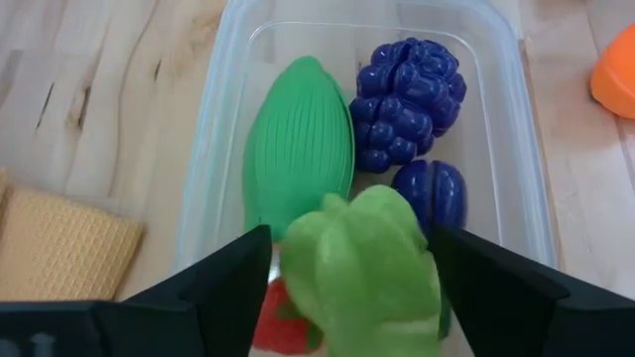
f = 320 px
1. Provide the 3D position vector of the tupperware in the camera's frame, axes x right, y down, z forward, in cm.
(-2.8, -9.2, 19.5)
2. Estimate where the ribbed light-green toy vegetable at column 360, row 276 is relative to the camera in 3D, returning x, y, z in cm with axes x right, y down, z forward.
(1.2, 2.8, 9.4)
